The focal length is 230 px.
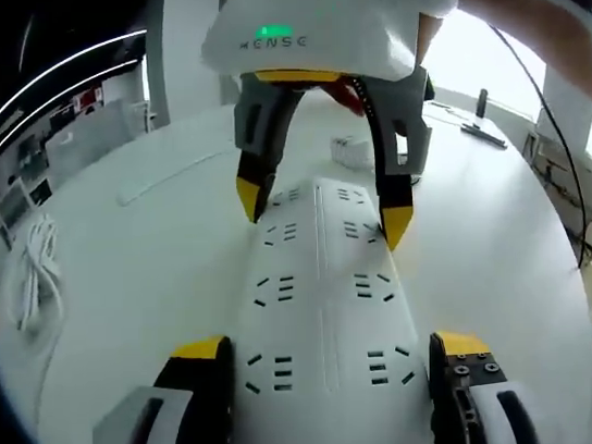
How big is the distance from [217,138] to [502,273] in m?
0.525

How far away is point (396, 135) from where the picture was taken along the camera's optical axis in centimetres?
11.3

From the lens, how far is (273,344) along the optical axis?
89mm

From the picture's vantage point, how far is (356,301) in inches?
4.14

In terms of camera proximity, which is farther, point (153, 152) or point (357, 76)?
point (153, 152)

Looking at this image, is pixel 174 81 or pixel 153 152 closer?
pixel 153 152

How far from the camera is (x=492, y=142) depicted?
0.483m

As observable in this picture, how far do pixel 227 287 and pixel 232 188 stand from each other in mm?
144

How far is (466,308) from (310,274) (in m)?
0.113

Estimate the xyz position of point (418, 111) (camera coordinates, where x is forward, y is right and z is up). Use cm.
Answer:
(9.6, 6.1, 5.8)

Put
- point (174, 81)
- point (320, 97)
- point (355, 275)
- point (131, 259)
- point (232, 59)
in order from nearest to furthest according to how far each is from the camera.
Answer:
point (232, 59) → point (355, 275) → point (131, 259) → point (320, 97) → point (174, 81)

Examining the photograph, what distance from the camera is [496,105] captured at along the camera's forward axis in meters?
1.163

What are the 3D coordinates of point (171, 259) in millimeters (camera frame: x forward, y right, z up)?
(178, -110, -31)

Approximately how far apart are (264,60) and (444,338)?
0.129 m

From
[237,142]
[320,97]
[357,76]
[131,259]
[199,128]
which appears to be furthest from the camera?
[320,97]

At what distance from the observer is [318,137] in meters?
0.409

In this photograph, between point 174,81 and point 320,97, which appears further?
point 174,81

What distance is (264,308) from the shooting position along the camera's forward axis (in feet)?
0.352

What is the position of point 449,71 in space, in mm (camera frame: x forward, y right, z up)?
(1375, 1305, 1387)

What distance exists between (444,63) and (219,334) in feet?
7.749

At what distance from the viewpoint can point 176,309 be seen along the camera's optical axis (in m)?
0.139

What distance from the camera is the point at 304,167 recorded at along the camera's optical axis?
302 millimetres

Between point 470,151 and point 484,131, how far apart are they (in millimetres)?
493
